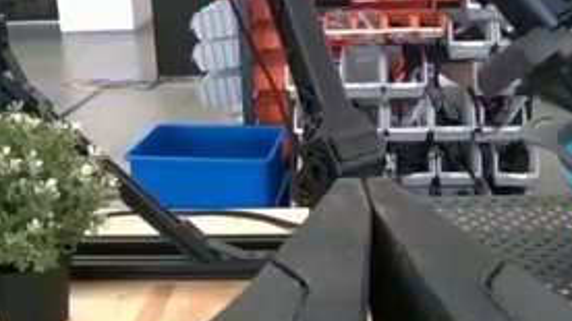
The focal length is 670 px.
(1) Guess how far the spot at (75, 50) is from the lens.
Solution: 516.8 centimeters
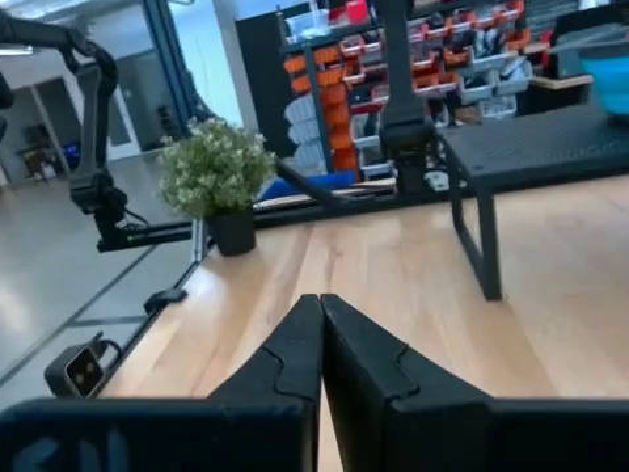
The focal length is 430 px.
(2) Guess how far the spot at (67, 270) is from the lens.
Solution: 328.3 centimeters
